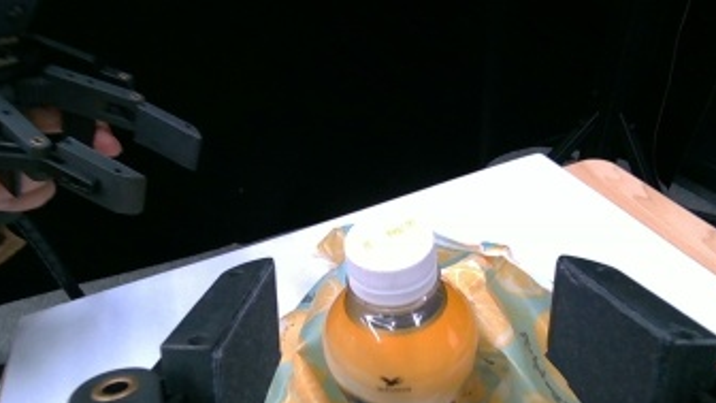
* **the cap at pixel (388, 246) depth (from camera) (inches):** 5.8
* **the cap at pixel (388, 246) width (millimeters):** 28
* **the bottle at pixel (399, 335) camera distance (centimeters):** 15.2
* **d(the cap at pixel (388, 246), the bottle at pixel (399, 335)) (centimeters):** 3.0
